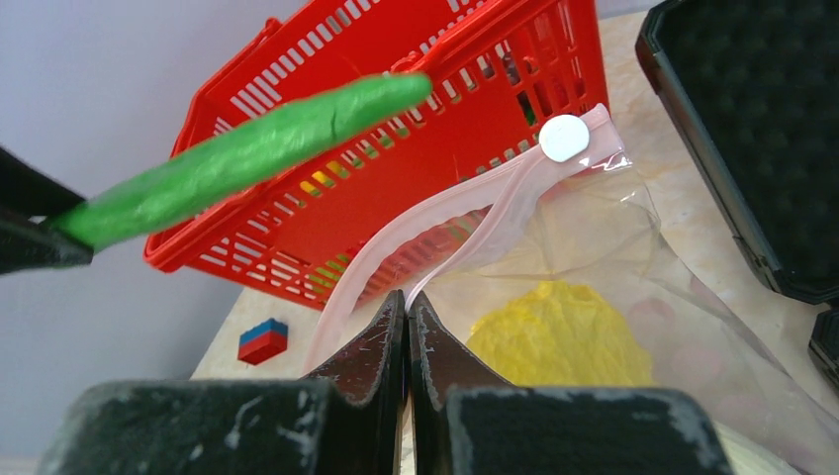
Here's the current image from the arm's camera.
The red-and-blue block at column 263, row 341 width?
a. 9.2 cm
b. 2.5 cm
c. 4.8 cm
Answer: c
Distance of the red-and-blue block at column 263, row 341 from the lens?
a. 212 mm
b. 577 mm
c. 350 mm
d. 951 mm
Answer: b
